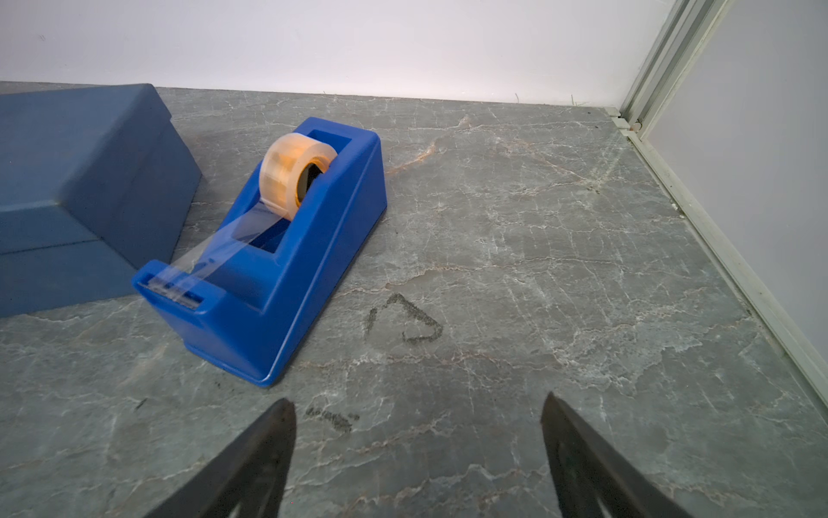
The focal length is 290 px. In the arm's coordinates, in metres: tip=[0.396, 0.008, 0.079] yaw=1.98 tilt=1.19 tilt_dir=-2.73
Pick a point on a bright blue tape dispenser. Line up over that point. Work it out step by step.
Bright blue tape dispenser: pixel (243, 304)
Spot straight below the gripper: (416, 451)
Error right in the image ≈ -0.076 m
Error up in the image ≈ 0.044 m
Image right, in the arm's axes = (cos(yaw), sin(yaw)) = (cos(1.98), sin(1.98)) = (-0.398, 0.917)
Image up, in the arm's axes = (-sin(yaw), cos(yaw)) = (-0.917, -0.398)
Move = error right · image right + error up · image up = -0.076 · (-0.398, 0.917) + 0.044 · (-0.917, -0.398) = (-0.010, -0.087) m
New position = tip + move = (0.396, 0.008) + (-0.010, -0.087) = (0.386, -0.079) m
Distance to move = √((-0.010)² + (-0.087)²) = 0.088 m
Lined up to begin with (within 0.02 m)? 0.088 ≥ 0.02, so no
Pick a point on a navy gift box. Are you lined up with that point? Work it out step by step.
Navy gift box: pixel (99, 169)
Spot straight below the gripper: (416, 451)
Error right in the image ≈ -0.178 m
Error up in the image ≈ 0.115 m
Image right, in the arm's axes = (cos(yaw), sin(yaw)) = (cos(1.98), sin(1.98)) = (-0.398, 0.917)
Image up, in the arm's axes = (-sin(yaw), cos(yaw)) = (-0.917, -0.398)
Move = error right · image right + error up · image up = -0.178 · (-0.398, 0.917) + 0.115 · (-0.917, -0.398) = (-0.035, -0.209) m
New position = tip + move = (0.396, 0.008) + (-0.035, -0.209) = (0.361, -0.201) m
Distance to move = √((-0.035)² + (-0.209)²) = 0.212 m
Lined up (within 0.02 m)? 0.212 ≥ 0.02, so no
